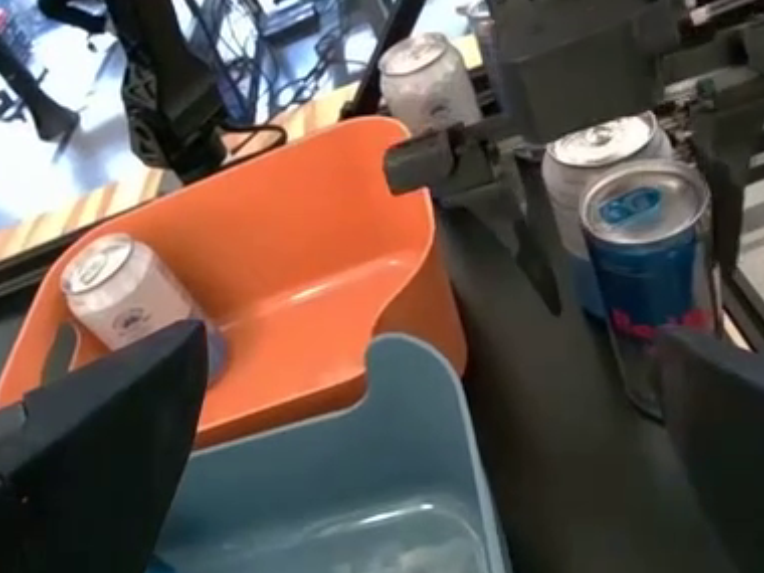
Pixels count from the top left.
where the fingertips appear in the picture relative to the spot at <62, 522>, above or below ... Above.
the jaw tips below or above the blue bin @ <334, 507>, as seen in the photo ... Above.
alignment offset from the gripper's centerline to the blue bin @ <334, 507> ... Left 3.3 cm, down 21.1 cm.
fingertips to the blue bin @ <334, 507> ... 29.2 cm.
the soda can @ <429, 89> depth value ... 46.6 cm.
